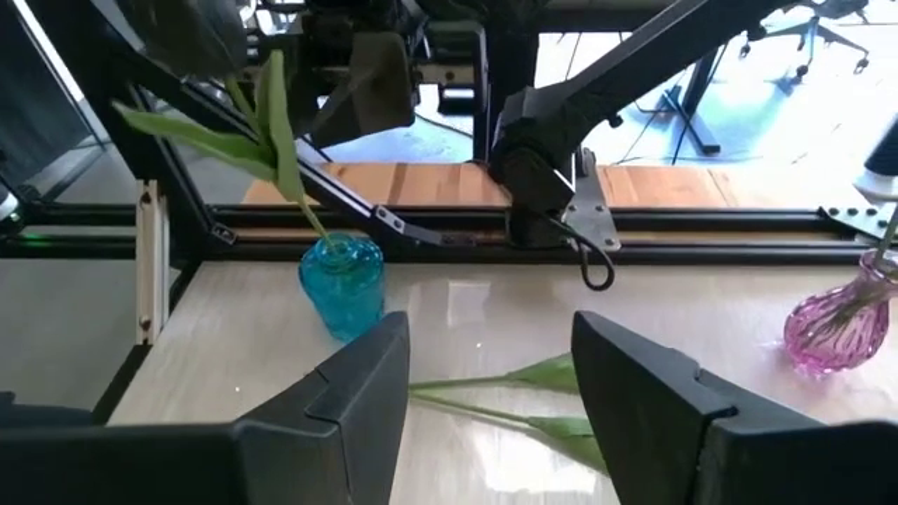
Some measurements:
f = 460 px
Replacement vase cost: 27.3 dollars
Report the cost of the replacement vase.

27.3 dollars

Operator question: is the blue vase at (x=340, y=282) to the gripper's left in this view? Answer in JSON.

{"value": true}

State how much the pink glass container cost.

Can't tell from the photo.

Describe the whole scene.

Two dark gripper fingers reach over a light tabletop where green stems with leaves are lying. A blue glass vase holding a leafy stem stands on the left, and a pink glass vase is at the right edge. Behind them are black metal frame bars, a robot arm, and a bright room with an office chair.

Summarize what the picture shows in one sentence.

A robot gripper is positioned over a light table with loose green stems lying between a blue vase and a pink vase.

